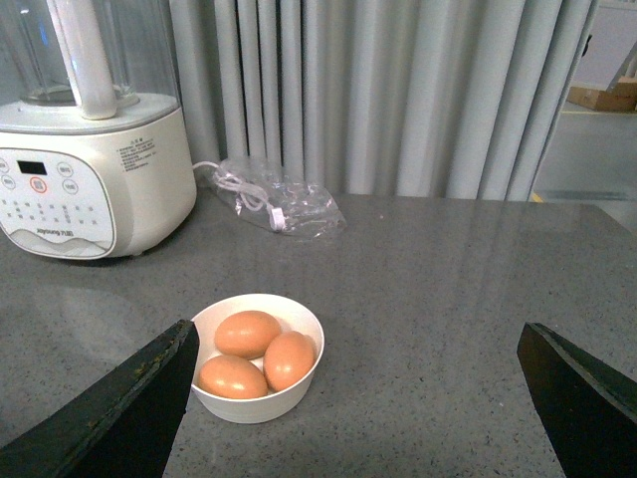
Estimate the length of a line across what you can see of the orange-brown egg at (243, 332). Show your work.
True span ≈ 5.0 cm
Edge pixels: (218, 326), (272, 339)
Apparent span = √((272 − 218)² + (339 − 326)²) = 56 px
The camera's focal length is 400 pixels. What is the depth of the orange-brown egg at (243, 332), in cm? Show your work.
Depth = focal length × true span ÷ apparent span = 400 × 5.0 ÷ 56 = 35.7 cm
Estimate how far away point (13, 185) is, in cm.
42.3
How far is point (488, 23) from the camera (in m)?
0.571
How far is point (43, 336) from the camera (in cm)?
38.9
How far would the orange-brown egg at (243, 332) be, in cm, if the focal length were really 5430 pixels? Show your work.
Depth = focal length × true span ÷ apparent span = 5430 × 5.0 ÷ 56 = 484.8 cm
